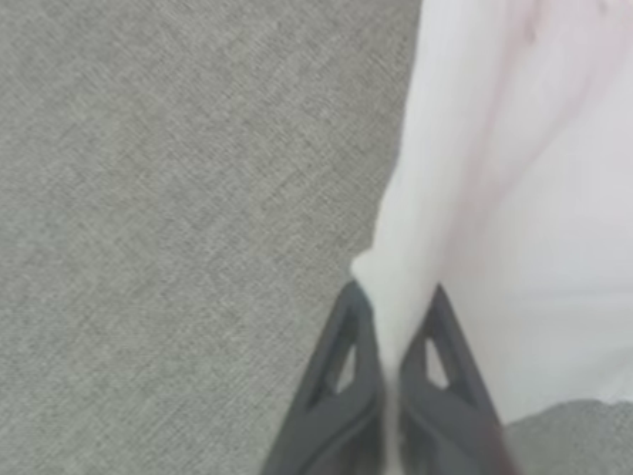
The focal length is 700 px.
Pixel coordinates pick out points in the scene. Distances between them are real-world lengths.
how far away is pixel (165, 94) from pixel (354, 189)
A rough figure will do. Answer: 3 in
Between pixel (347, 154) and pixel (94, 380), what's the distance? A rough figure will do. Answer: 4 in
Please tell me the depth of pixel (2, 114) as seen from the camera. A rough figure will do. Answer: 10 in
